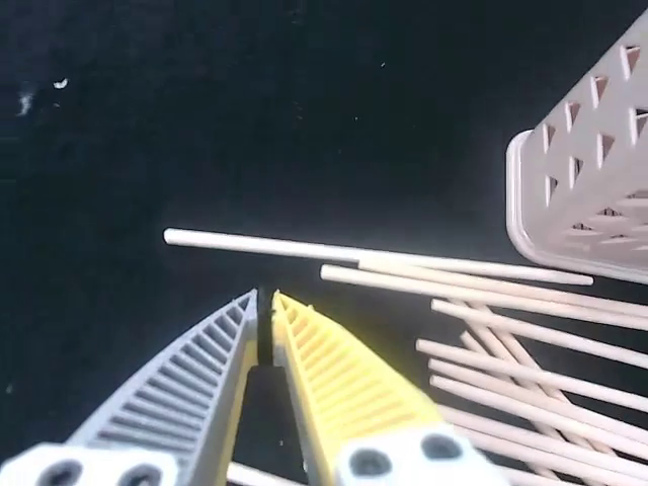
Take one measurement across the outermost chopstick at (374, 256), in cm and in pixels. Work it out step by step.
True size ≈ 19.6 cm
Edges: (163, 235), (591, 278)
Apparent size = √((591 - 163)² + (278 - 235)²) = 430 px
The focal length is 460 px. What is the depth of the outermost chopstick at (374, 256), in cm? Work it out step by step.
Depth = focal length · true size / apparent size = 460 · 19.6 / 430 = 21.0 cm
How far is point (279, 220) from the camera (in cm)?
21.1
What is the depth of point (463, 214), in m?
0.221
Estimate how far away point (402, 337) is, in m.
0.197
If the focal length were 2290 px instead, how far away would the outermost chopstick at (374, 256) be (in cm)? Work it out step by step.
Depth = focal length · true size / apparent size = 2290 · 19.6 / 430 = 104.4 cm
